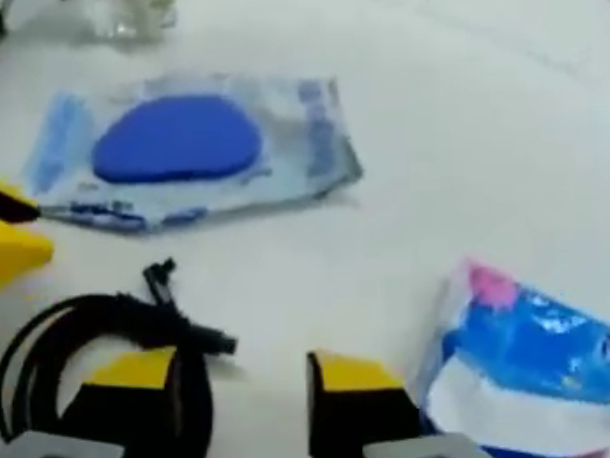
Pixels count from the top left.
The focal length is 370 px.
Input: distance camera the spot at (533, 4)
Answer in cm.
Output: I'd estimate 41.4 cm.
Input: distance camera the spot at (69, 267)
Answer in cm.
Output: I'd estimate 18.0 cm.
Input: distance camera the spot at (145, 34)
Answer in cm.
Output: I'd estimate 30.4 cm.
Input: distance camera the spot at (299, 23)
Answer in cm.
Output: I'd estimate 32.7 cm.
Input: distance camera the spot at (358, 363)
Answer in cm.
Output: I'd estimate 10.4 cm.
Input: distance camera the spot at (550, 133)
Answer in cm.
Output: I'd estimate 25.4 cm.
